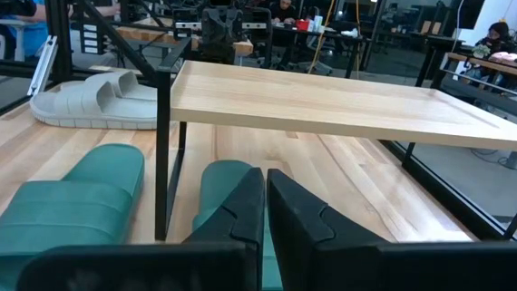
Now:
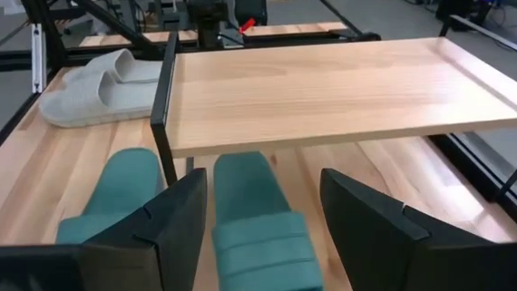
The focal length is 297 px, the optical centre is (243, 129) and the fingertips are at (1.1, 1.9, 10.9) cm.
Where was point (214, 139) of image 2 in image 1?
[215, 108]
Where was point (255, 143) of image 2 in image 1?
[255, 116]
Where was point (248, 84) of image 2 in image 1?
[253, 85]
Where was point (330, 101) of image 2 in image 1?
[331, 104]
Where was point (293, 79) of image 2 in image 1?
[297, 88]
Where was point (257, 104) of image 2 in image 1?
[260, 96]
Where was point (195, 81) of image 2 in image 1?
[201, 75]
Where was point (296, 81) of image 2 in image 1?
[299, 90]
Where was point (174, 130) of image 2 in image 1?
[176, 97]
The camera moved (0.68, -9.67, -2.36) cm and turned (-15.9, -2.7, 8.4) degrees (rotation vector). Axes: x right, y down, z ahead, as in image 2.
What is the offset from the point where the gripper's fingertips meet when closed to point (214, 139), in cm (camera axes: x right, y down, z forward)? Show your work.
Same point in image 1: (215, 108)
Lens distortion: small
Corrected for the turn = (215, 108) rotated by (15.9, 2.7, -8.4) degrees = (219, 25)
Disparity in y = 25 − 139 = -114 px
Pixels from centre = 25 − 129 = -104 px
Depth = (focal length × move down − pixels from centre × move ahead) ÷ disparity = (297 × (-9.67) − (-104) × (-2.36)) ÷ (-114) = (-2871.99 − 245.44) ÷ (-114) = -3117.43 ÷ (-114) = 27.3 cm
Right of the camera = (x − centre x) × depth ÷ focal length = (214 − 243) × 27.3 ÷ 297 = -2.7 cm
Down from the camera = (y − centre y) × depth ÷ focal length = (139 − 129) × 27.3 ÷ 297 = 0.9 cm
Offset = (right, down, depth) − fingertips = (-2.7, 0.9, 27.3) − (1.1, 1.9, 10.9) = (-3.8, -1.0, 16.4) cm
Would closing now pinch that exact spot? no
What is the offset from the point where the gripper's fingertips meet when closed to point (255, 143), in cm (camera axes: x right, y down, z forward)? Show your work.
Same point in image 1: (255, 116)
Lens distortion: small
Corrected for the turn = (255, 116) rotated by (15.9, 2.7, -8.4) degrees = (262, 27)
Disparity in y = 27 − 143 = -116 px
Pixels from centre = 27 − 129 = -102 px
Depth = (focal length × move down − pixels from centre × move ahead) ÷ disparity = (297 × (-9.67) − (-102) × (-2.36)) ÷ (-116) = (-2871.99 − 240.72) ÷ (-116) = -3112.71 ÷ (-116) = 26.8 cm
Right of the camera = (x − centre x) × depth ÷ focal length = (255 − 243) × 26.8 ÷ 297 = 1.1 cm
Down from the camera = (y − centre y) × depth ÷ focal length = (143 − 129) × 26.8 ÷ 297 = 1.3 cm
Offset = (right, down, depth) − fingertips = (1.1, 1.3, 26.8) − (1.1, 1.9, 10.9) = (0.0, -0.6, 15.9) cm
Would closing now pinch that exact spot? no
